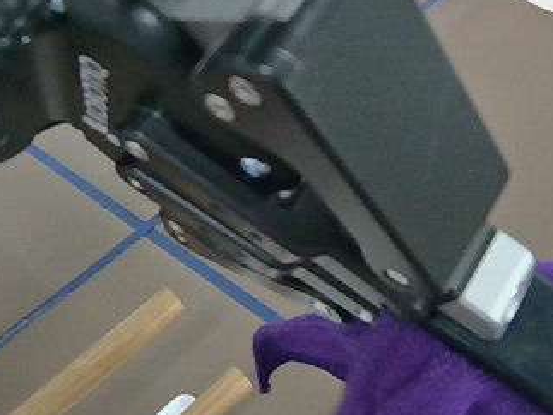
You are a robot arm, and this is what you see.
distance from camera to point (x=512, y=151)?
59.8cm.

distance from camera to point (x=23, y=83)?
14.8cm.

distance from camera to point (x=389, y=83)?
12.0cm.

